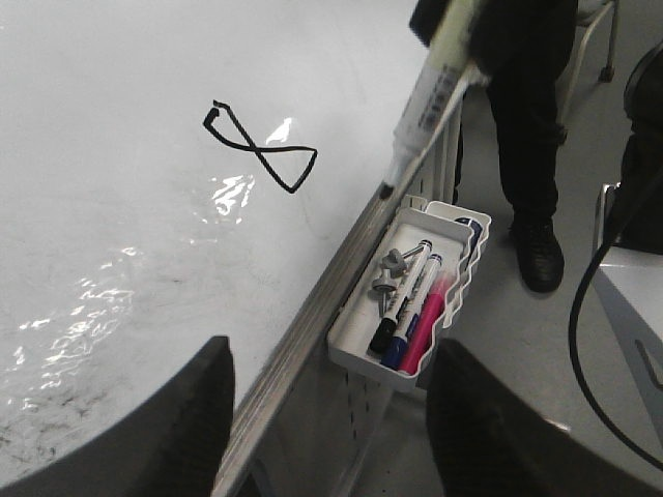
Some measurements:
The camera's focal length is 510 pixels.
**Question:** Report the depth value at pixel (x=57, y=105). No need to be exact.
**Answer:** The depth is 24 centimetres.

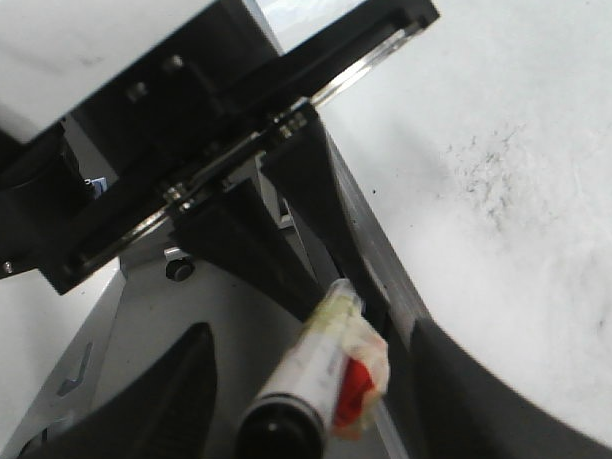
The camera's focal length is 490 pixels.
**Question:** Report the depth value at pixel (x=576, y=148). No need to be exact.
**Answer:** The depth is 21 centimetres.

